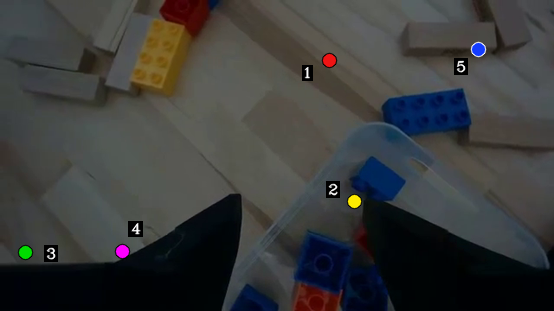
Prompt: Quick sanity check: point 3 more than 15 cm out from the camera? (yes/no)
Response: yes

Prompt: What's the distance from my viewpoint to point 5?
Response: 24.9 cm

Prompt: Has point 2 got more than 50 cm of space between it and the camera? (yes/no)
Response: no

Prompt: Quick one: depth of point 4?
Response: 24.7 cm

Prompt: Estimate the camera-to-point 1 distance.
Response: 26.5 cm

